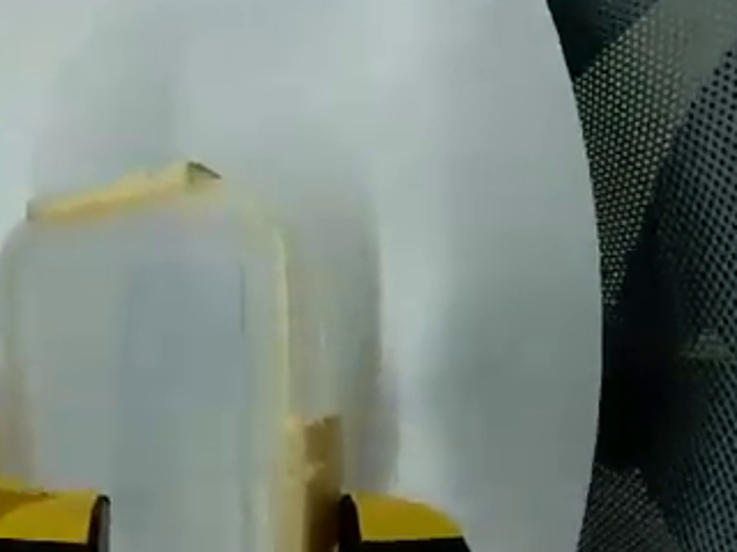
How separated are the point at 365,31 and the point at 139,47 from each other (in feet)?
0.418

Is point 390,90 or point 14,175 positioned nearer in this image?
point 390,90

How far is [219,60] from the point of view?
0.207 meters

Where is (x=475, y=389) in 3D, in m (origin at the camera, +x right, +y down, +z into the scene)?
(0.040, 0.040, 0.169)

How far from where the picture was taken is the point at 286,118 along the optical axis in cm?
19.6

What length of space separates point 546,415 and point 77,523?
148 mm

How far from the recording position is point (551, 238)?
165mm

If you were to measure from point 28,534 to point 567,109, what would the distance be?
0.676ft

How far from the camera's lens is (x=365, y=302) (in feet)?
0.600

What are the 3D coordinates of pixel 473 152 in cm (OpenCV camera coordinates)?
(4.0, -4.4, 17.4)

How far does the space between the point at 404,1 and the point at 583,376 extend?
161 mm

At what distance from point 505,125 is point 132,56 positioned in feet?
0.636

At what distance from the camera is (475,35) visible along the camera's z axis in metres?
0.174

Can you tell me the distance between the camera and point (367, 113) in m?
0.187

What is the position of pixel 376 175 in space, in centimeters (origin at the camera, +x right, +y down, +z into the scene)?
(0.4, -3.8, 18.4)

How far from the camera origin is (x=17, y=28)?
261mm

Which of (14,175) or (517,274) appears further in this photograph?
(14,175)

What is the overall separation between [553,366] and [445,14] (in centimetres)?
14.0

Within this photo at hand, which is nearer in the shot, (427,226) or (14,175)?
(427,226)

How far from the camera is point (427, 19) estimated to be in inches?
7.09

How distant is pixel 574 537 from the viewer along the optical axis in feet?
0.505
